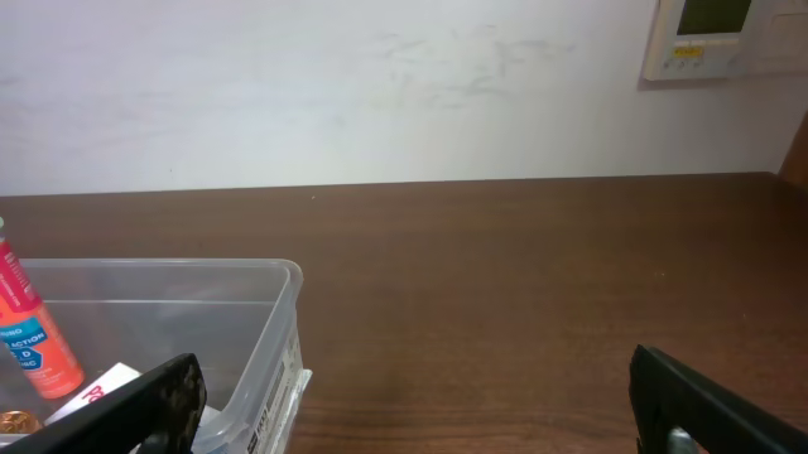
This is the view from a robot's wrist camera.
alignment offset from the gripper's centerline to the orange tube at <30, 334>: left 25.2 cm, down 11.1 cm
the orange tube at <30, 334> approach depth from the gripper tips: 14.6 cm
